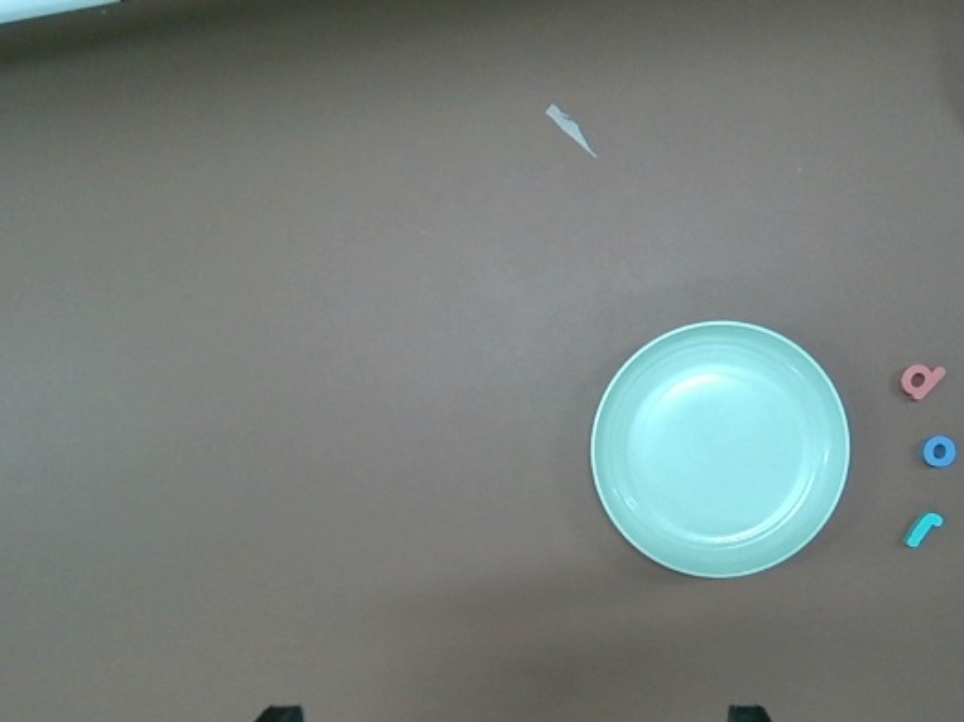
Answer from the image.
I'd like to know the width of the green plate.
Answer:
7.7 inches
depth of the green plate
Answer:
22.3 inches
